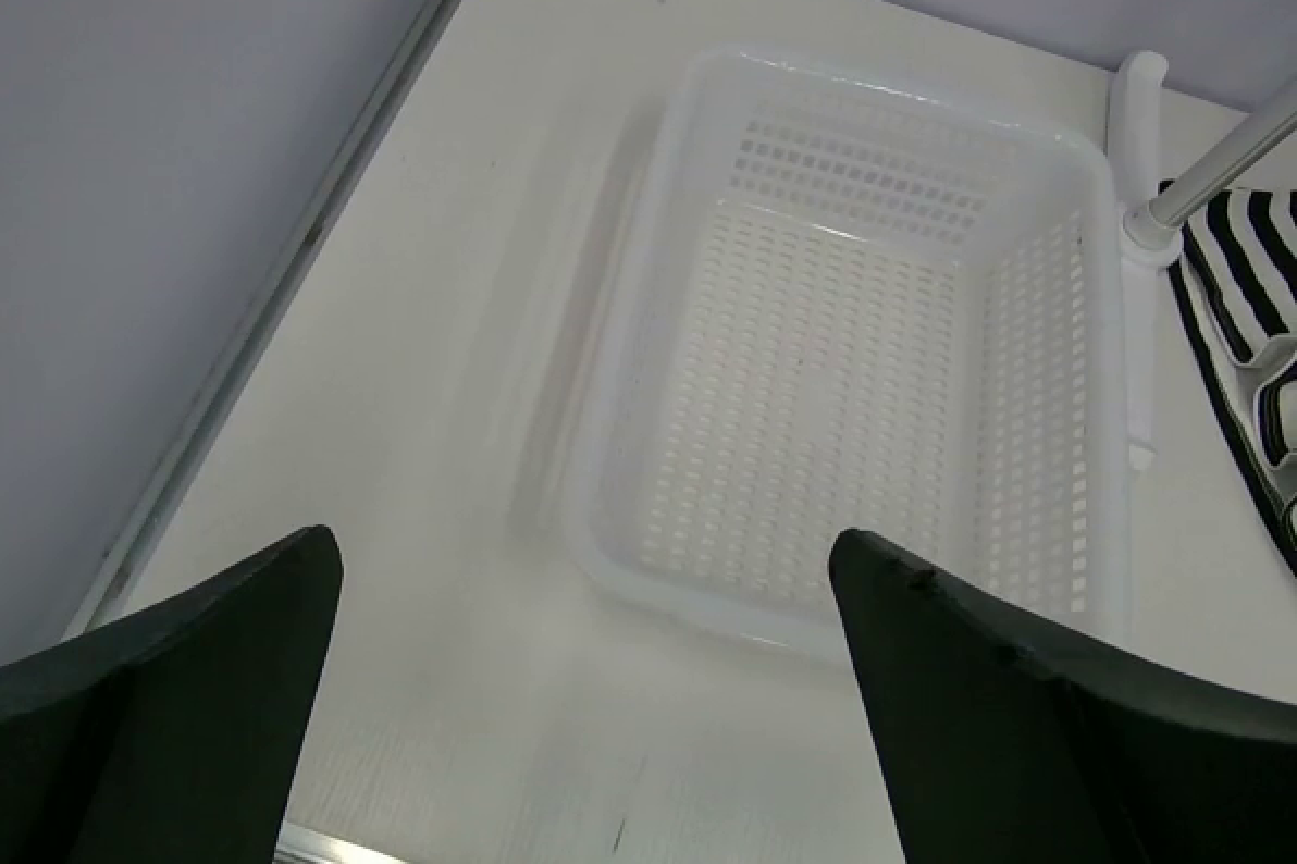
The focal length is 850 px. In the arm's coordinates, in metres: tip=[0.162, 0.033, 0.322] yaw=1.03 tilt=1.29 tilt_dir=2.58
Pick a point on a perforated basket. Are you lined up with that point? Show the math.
Perforated basket: pixel (865, 334)
Where the gripper would land, going straight down: (540, 733)
Offset right in the picture ≈ 0.200 m
Offset up in the picture ≈ 0.250 m
Picture right, in the arm's axes = (cos(yaw), sin(yaw)) = (cos(1.03), sin(1.03)) = (0.515, 0.857)
Picture up, in the arm's axes = (-sin(yaw), cos(yaw)) = (-0.857, 0.515)
Move = offset right × picture right + offset up × picture up = 0.200 × (0.515, 0.857) + 0.250 × (-0.857, 0.515) = (-0.111, 0.300) m
Target = tip + move = (0.162, 0.033) + (-0.111, 0.300) = (0.051, 0.333) m
Distance to move = √((-0.111)² + 0.300²) = 0.320 m
Lined up (within 0.02 m)? 0.320 ≥ 0.02, so no
